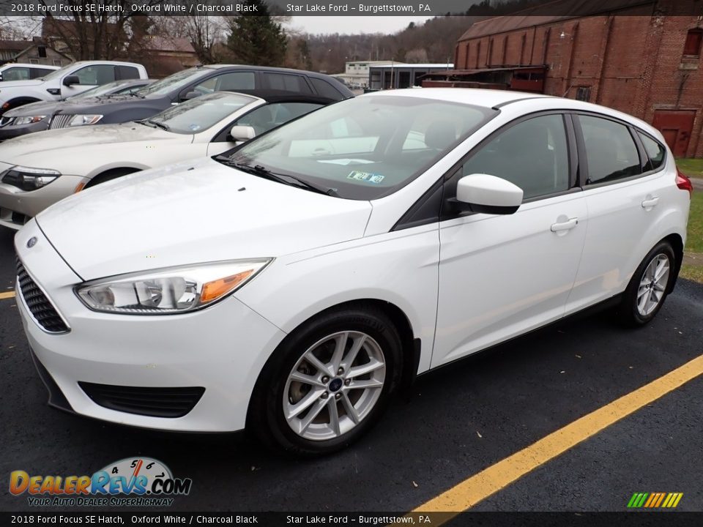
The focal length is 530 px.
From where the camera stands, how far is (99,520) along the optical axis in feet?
6.63

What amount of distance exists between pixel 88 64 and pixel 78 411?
12397 mm

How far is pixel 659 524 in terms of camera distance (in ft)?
7.03

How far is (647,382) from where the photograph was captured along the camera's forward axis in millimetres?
3217

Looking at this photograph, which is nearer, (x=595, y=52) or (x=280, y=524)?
(x=280, y=524)

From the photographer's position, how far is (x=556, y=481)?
2.35m

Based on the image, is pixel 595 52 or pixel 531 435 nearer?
pixel 531 435

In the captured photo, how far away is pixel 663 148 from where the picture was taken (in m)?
3.84

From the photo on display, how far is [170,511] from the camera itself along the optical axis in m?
2.07

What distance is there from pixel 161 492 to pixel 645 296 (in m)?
3.40

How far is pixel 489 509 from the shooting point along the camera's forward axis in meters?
2.17

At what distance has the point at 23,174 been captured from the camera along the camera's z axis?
4.22 m

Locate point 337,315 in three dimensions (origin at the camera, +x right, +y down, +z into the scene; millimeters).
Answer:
(-54, 205, 2113)

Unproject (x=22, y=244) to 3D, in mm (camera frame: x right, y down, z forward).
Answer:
(-1476, -87, 2385)

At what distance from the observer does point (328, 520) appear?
2068mm

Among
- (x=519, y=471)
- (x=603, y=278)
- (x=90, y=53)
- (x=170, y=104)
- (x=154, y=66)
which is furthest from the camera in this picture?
(x=154, y=66)

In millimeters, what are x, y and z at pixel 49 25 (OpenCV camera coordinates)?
(-15985, -12575, 28141)

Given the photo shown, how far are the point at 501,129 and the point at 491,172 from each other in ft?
0.76

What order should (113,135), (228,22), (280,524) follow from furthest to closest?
(228,22), (113,135), (280,524)

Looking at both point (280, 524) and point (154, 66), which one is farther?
point (154, 66)

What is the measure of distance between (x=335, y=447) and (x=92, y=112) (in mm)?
5748

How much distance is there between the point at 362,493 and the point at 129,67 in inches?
511

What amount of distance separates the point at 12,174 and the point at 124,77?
9542 millimetres
